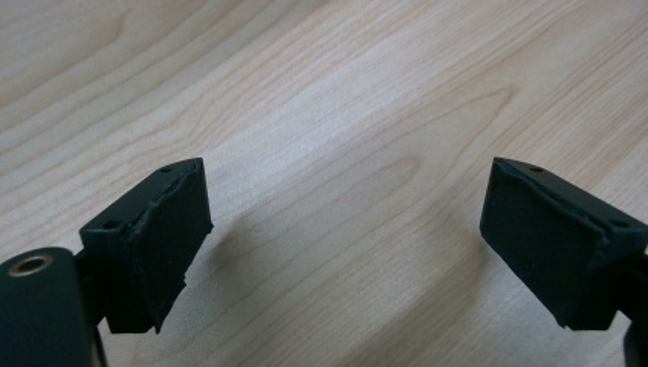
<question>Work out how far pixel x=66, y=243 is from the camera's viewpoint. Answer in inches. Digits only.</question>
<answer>4.2</answer>
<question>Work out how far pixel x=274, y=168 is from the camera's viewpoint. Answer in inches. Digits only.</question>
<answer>4.6</answer>
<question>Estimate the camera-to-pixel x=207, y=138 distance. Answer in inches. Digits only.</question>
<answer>4.8</answer>
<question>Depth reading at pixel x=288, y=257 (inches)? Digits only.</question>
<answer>4.1</answer>
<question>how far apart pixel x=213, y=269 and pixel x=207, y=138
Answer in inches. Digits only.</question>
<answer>1.9</answer>
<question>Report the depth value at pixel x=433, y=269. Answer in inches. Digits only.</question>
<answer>4.0</answer>
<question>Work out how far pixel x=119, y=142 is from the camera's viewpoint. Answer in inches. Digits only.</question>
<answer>4.8</answer>
